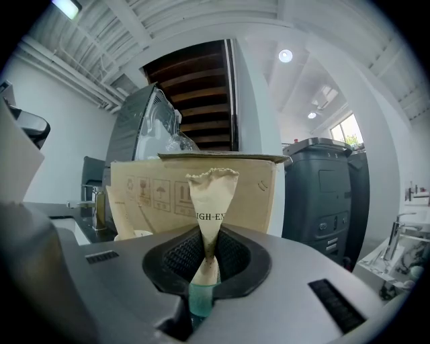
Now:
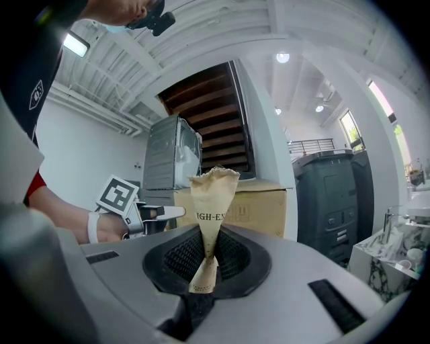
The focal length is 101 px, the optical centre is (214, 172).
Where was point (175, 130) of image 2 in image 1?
[147, 100]
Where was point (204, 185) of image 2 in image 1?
moved
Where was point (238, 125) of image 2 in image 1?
[224, 111]
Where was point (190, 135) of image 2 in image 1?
[166, 109]
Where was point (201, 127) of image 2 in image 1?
[184, 108]
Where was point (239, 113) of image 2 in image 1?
[228, 97]
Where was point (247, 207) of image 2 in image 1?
hidden
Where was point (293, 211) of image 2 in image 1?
[278, 209]
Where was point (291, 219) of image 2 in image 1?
[274, 219]
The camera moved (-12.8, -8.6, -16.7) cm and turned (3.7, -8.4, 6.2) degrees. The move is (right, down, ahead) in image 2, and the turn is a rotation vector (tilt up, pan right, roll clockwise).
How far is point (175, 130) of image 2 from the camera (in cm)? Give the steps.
Same point in image 1: (147, 100)
Lens distortion: too large to triangulate
Depth by eye ≈ 94.3 cm
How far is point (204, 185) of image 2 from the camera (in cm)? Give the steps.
Same point in image 1: it moved, so can't triangulate
Depth by eye ≈ 8.6 cm
